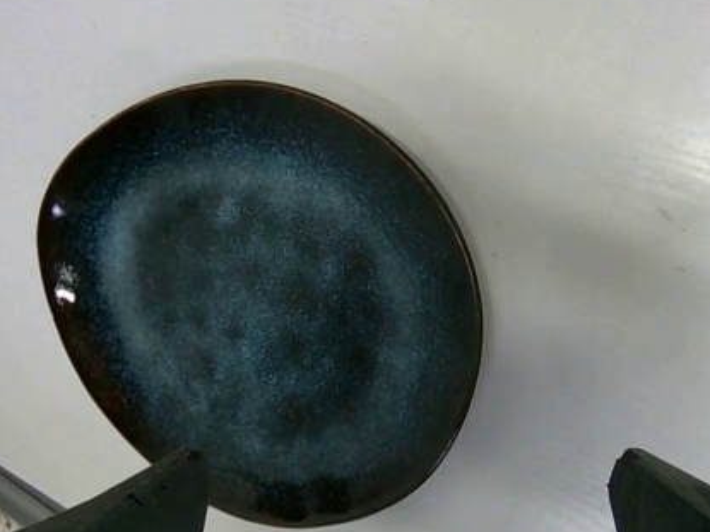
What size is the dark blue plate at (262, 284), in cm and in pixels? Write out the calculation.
Real size ≈ 17.9 cm
Edge pixels: (139, 105), (400, 496)
Size in the image = √((400 − 139)² + (496 − 105)²) = 470 px
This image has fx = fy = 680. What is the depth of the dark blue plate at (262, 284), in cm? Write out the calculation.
Depth = focal length × real size / size in the image = 680 × 17.9 / 470 = 25.9 cm
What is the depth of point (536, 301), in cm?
23.2
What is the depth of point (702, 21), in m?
0.199
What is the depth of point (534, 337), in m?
0.235
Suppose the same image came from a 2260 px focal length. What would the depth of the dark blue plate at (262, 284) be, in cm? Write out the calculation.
Depth = focal length × real size / size in the image = 2260 × 17.9 / 470 = 86.1 cm
